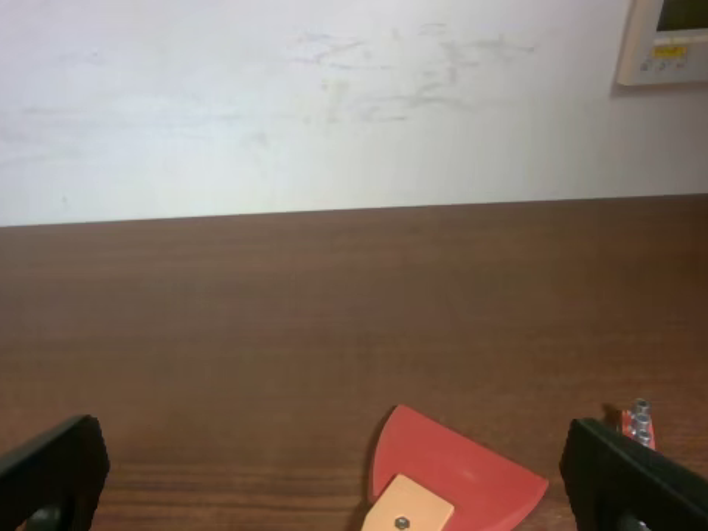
1. So how far is point (x=242, y=347) from point (x=146, y=475), in inches?
5.0 inches
2. How far off is point (x=58, y=77) from point (x=14, y=140), in inches?
4.1 inches
3. Determine whether point (x=242, y=347) is positioned at a distance of less than 7 inches from the camera. Yes or no?
No
4. Which is farther away in this picture, point (x=109, y=193) or point (x=146, y=475)?
Point (x=109, y=193)
5. closer one? point (x=441, y=373) / point (x=67, y=50)
Point (x=441, y=373)
